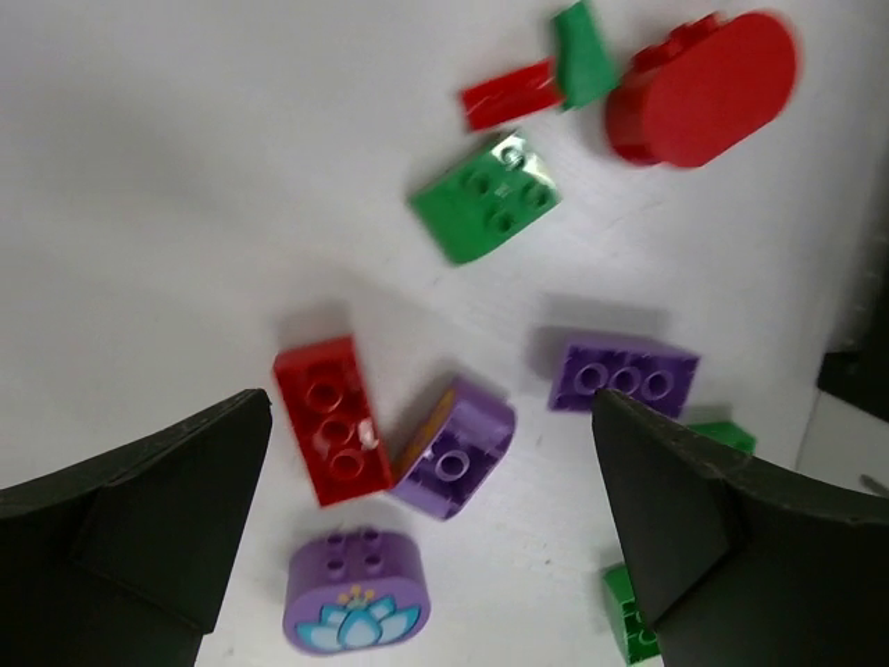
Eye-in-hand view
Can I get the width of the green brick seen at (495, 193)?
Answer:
About 3.2 cm
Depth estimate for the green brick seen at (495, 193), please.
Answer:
About 19.7 cm
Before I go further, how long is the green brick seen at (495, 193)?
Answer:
About 4.8 cm
